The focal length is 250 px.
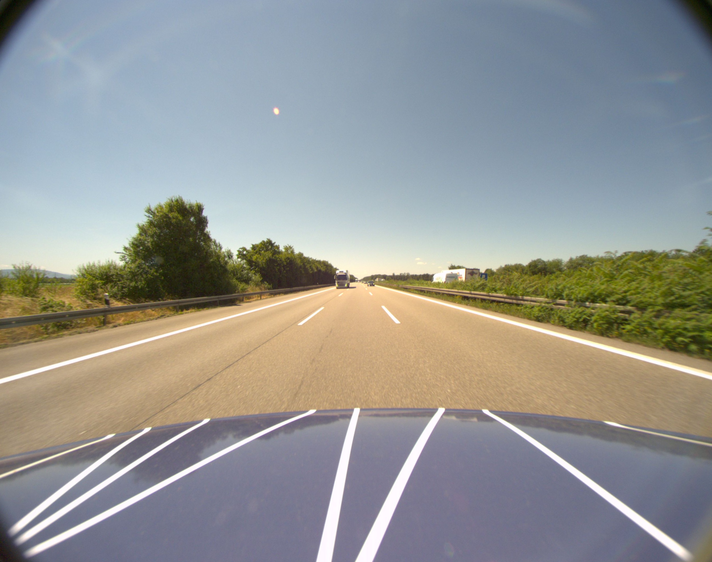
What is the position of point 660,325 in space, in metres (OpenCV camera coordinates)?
(6.38, 0.88, 5.27)

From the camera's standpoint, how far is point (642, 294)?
694cm

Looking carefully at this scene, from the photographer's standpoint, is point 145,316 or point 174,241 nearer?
point 145,316

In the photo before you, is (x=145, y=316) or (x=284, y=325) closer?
(x=284, y=325)

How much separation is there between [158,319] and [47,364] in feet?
23.5

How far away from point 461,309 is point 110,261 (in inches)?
824

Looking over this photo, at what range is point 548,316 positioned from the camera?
26.8 feet

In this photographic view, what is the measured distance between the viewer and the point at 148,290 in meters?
15.4

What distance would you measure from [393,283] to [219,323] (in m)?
40.9

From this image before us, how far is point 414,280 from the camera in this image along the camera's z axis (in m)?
34.5

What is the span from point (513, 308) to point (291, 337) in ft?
29.8

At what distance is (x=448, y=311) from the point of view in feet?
40.0

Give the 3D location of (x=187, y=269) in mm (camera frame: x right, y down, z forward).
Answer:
(-12656, -1063, 18642)

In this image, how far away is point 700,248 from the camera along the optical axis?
19.6 feet

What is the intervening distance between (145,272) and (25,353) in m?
10.3

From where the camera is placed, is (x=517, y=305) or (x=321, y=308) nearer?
(x=517, y=305)

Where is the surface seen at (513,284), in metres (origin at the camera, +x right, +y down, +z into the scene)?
(7.78, 0.03, 12.44)

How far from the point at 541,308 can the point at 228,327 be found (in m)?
11.2

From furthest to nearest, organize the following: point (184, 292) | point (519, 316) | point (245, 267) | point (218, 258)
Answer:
point (245, 267)
point (218, 258)
point (184, 292)
point (519, 316)

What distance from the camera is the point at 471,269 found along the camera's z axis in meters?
43.3

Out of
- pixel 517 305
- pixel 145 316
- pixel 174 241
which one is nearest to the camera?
pixel 517 305

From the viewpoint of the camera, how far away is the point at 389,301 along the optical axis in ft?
60.4

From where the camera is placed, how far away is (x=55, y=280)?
12.1 meters
